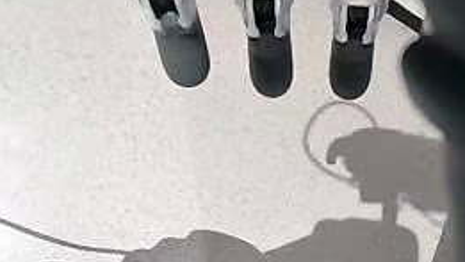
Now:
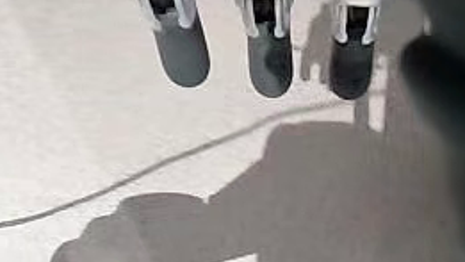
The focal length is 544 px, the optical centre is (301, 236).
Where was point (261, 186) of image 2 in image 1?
[321, 255]
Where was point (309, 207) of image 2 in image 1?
out of view
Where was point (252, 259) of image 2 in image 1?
out of view
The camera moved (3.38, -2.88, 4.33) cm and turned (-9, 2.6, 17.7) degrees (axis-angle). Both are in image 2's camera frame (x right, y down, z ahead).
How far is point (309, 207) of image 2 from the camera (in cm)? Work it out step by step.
In image 1: out of view, so can't triangulate
Depth ≈ 69.4 cm
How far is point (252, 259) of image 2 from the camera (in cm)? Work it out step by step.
In image 1: out of view, so can't triangulate
Depth ≈ 66.7 cm
